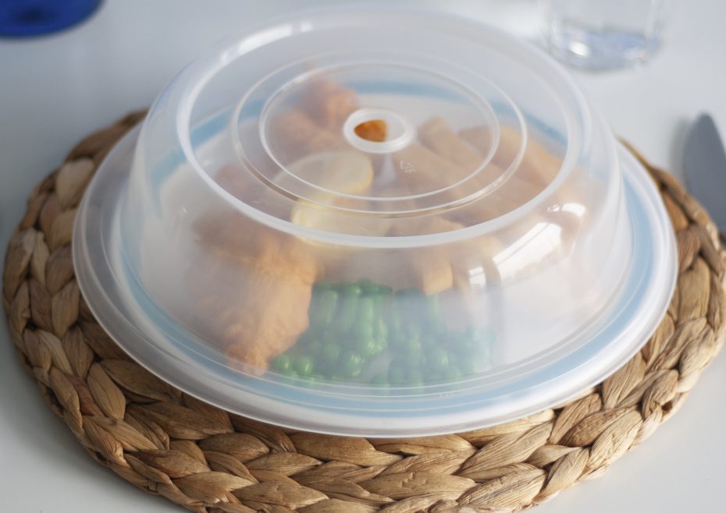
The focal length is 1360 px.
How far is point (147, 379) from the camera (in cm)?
60.7
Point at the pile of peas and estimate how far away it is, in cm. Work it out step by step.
Location: (381, 338)
Opposite edges: (278, 355), (490, 346)
Size in the image = √((490 - 278)² + (355 - 346)²) = 212 px
Actual size ≈ 9.1 cm
Distance = focal length × actual size / size in the image = 1360 × 9.1 / 212 = 58.4 cm
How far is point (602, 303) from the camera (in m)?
0.62
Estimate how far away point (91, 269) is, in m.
0.63
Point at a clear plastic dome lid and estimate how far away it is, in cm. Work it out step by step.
Location: (374, 228)
Opposite edges: (79, 219), (669, 242)
Size in the image = √((669 - 79)² + (242 - 219)²) = 590 px
Actual size ≈ 26.4 cm
Distance = focal length × actual size / size in the image = 1360 × 26.4 / 590 = 60.9 cm
